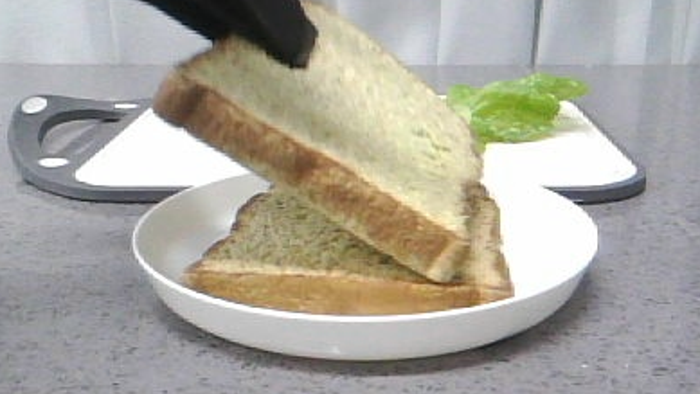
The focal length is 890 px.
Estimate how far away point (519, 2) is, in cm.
81.8
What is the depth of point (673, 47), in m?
0.856
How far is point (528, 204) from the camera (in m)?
0.401
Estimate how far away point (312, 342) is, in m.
0.282
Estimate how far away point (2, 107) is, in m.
0.872
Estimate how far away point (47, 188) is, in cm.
46.7
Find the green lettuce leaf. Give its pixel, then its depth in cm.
(513, 107), 54.6 cm
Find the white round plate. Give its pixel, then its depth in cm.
(549, 243), 37.9 cm
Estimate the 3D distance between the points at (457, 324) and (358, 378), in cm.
3.7
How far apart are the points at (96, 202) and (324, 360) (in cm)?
21.6
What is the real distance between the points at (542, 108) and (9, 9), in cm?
56.4
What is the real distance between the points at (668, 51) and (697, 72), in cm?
3.5
